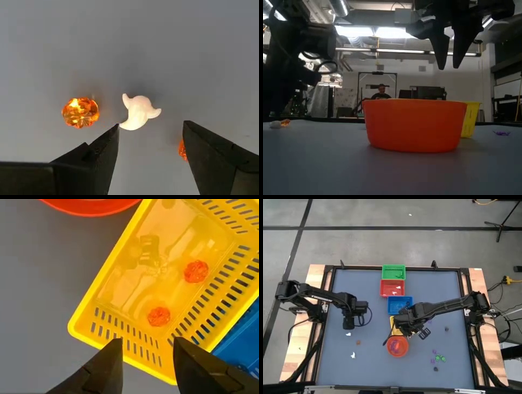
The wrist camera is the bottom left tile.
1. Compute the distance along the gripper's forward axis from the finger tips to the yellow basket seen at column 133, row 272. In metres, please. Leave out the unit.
0.115
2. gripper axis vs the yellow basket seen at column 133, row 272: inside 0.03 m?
yes
